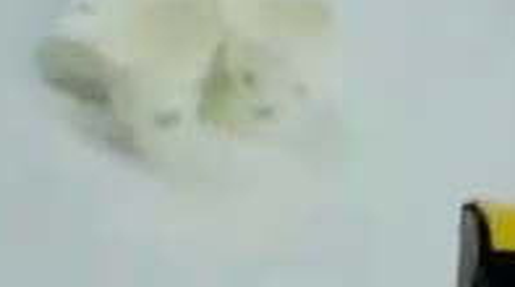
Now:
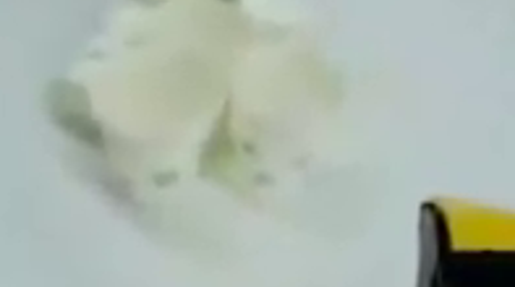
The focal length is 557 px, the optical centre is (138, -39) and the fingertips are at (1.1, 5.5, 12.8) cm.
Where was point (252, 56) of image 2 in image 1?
out of view
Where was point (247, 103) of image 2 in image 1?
[242, 33]
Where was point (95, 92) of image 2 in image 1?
[92, 40]
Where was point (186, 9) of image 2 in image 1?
out of view
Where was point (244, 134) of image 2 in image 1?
[242, 64]
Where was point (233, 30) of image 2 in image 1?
out of view
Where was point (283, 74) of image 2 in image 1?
[271, 7]
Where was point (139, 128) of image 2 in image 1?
[138, 68]
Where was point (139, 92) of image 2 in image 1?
[135, 34]
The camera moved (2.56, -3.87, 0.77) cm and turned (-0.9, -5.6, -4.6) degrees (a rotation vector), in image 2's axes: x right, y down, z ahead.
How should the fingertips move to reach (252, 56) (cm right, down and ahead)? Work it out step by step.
In image 1: out of view, so can't triangulate
Estimated depth ≈ 33.8 cm
Right of the camera ≈ 7.1 cm
Down from the camera ≈ 5.9 cm
From the fingertips = (right, down, depth) − fingertips = (7.1, 5.9, 33.8) − (1.1, 5.5, 12.8) = (6.0, 0.4, 21.0) cm
Is that point where the fingertips would close? no
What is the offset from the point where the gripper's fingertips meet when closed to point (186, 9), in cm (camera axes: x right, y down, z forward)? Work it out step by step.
In image 1: out of view, so can't triangulate
Estimated depth ≈ 38.1 cm
Right of the camera = (x − centre x) × depth ÷ focal length = (186 − 138) × 38.1 ÷ 557 = 3.3 cm
Down from the camera = (y − centre y) × depth ÷ focal length = (9 − (-39)) × 38.1 ÷ 557 = 3.3 cm
From the fingertips = (right, down, depth) − fingertips = (3.3, 3.3, 38.1) − (1.1, 5.5, 12.8) = (2.2, -2.2, 25.3) cm
Is that point where the fingertips would close? no
